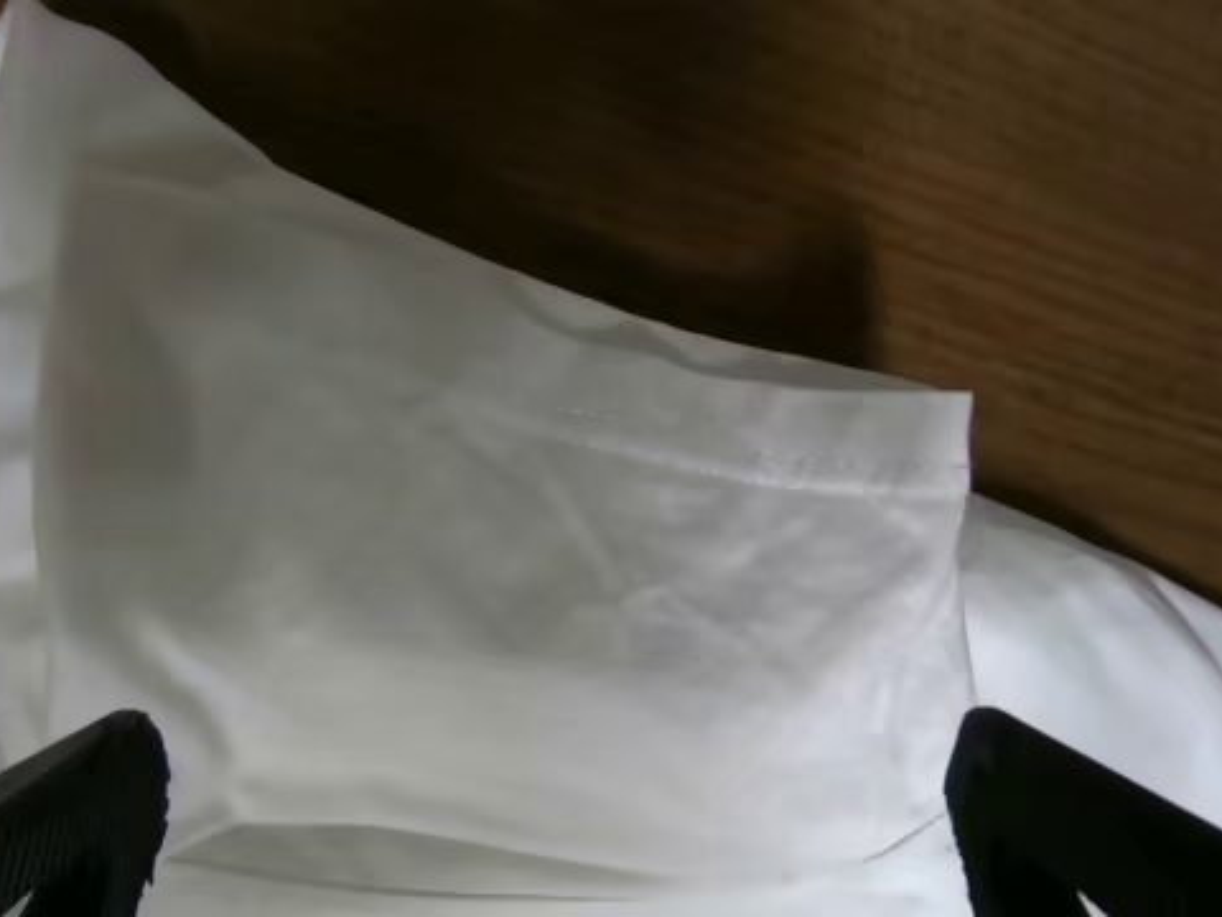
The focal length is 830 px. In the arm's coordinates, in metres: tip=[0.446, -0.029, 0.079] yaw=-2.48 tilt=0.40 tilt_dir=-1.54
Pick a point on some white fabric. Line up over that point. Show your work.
White fabric: pixel (518, 584)
Spot straight below the gripper: (449, 580)
Gap right in the picture ≈ 0.014 m
Gap up in the picture ≈ -0.001 m
Picture right, in the arm's axes = (cos(yaw), sin(yaw)) = (cos(-2.48), sin(-2.48)) = (-0.789, -0.614)
Picture up, in the arm's axes = (-sin(yaw), cos(yaw)) = (0.614, -0.789)
Move = gap right × picture right + gap up × picture up = 0.014 × (-0.789, -0.614) + (-0.001) × (0.614, -0.789) = (-0.012, -0.008) m
Goal = tip + move = (0.446, -0.029) + (-0.012, -0.008) = (0.434, -0.037) m
Distance to move = √((-0.012)² + (-0.008)²) = 0.014 m
Already lined up (within 0.02 m)? 0.014 < 0.02, so yes
